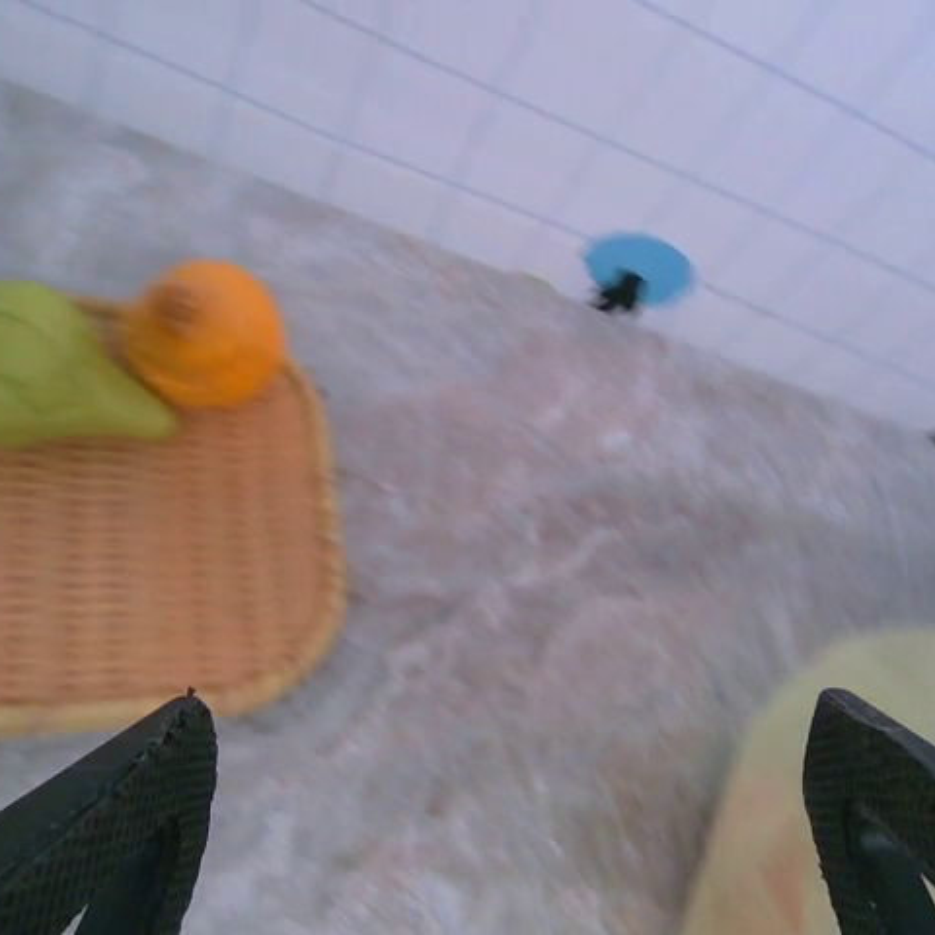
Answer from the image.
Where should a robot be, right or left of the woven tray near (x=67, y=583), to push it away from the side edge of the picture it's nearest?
left
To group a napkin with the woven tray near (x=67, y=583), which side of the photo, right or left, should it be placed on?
left
